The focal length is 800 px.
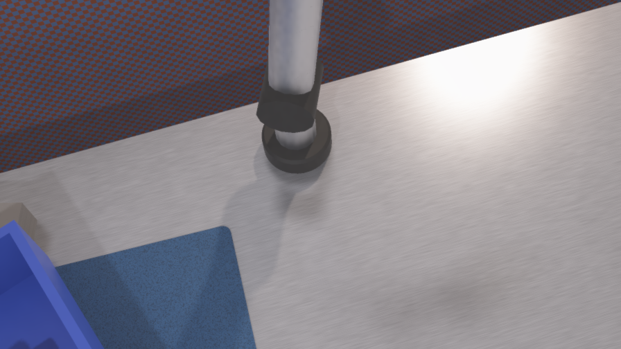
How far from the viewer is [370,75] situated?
3.883ft

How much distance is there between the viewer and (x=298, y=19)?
0.837 metres

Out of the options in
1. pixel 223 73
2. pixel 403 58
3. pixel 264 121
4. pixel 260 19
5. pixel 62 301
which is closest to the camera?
pixel 62 301

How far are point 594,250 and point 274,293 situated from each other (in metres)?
0.419

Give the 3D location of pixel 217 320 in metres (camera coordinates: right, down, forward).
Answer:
(-0.118, 0.186, 1.020)

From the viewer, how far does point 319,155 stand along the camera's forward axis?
1.090 m

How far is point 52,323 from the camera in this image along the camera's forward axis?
3.378 ft

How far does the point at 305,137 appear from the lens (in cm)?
107.0

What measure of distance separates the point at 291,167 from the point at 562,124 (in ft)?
1.270

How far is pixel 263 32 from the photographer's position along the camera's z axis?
1.328 metres

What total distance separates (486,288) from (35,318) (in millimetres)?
582

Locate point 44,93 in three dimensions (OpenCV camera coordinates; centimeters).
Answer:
(-43.3, -13.1, 130.2)

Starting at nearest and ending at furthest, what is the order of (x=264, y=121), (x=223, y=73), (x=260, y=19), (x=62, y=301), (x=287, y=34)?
(x=287, y=34)
(x=62, y=301)
(x=264, y=121)
(x=260, y=19)
(x=223, y=73)

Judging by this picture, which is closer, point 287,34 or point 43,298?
point 287,34

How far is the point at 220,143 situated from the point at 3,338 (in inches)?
15.23

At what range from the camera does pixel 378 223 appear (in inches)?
42.24

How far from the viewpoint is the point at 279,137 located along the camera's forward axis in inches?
42.46

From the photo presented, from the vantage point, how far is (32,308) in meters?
1.041

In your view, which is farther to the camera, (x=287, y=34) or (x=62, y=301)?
(x=62, y=301)

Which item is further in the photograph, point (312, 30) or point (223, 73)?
point (223, 73)

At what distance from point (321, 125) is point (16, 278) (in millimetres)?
452

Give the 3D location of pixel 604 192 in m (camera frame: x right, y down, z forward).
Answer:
(0.396, 0.025, 1.075)

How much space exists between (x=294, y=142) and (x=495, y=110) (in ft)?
0.976
